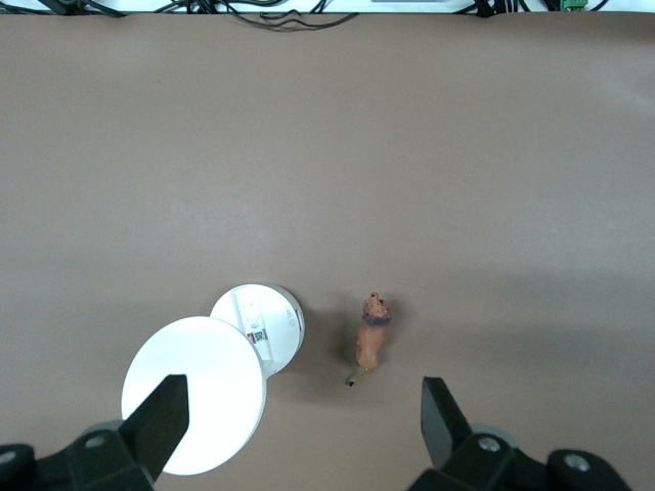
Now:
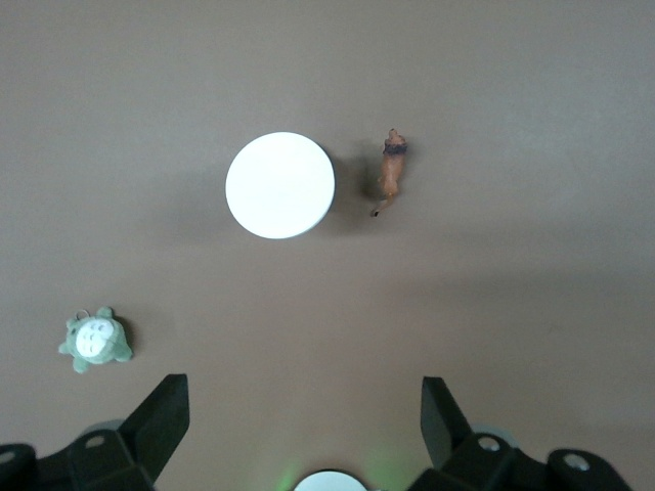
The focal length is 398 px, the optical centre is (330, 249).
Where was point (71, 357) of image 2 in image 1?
out of view
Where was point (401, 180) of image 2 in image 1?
[383, 348]
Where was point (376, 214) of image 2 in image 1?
[351, 383]
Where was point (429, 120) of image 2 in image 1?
[425, 277]
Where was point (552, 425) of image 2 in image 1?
out of view
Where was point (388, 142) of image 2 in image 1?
[367, 310]
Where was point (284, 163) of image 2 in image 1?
[200, 363]
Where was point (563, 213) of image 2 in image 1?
[592, 411]
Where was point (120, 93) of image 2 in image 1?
[78, 208]
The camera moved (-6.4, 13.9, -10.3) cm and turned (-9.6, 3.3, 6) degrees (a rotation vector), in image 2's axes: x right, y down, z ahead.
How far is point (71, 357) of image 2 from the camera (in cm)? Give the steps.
In image 1: out of view, so can't triangulate
Depth ≈ 70.8 cm
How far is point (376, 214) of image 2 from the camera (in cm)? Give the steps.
In image 1: (351, 383)
Lens distortion: small
With the camera's turn undone = (351, 383) rotated by (9.6, -3.3, -6) degrees = (338, 310)
Shift in y = 310 - 214 = 96 px
Pixels from centre = 310 - 249 = 61 px
Depth = (focal length × move down - pixels from centre × move ahead) / shift = (398 × 13.9 - 61 × (-10.3)) / 96 = (5532.2 - (-628.3)) / 96 = 6160.5 / 96 = 64.2 cm
